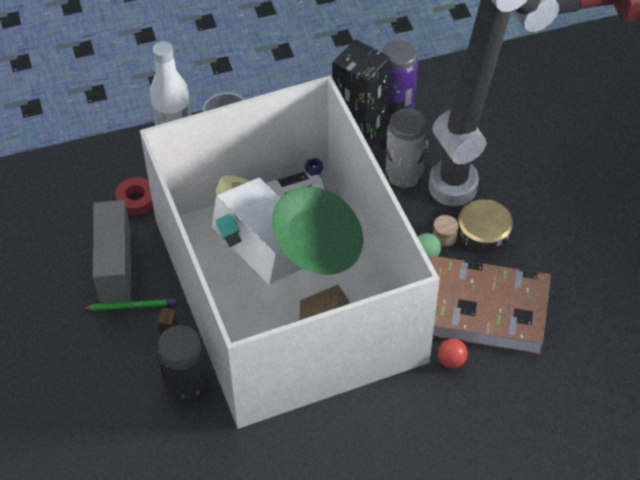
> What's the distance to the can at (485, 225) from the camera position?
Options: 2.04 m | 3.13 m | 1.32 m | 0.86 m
2.04 m
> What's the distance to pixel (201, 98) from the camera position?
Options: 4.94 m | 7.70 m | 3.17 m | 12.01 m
3.17 m
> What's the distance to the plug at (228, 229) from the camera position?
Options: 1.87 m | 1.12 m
1.87 m
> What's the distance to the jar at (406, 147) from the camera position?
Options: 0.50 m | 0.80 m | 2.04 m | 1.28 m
2.04 m
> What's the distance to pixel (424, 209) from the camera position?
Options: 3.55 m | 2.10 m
2.10 m
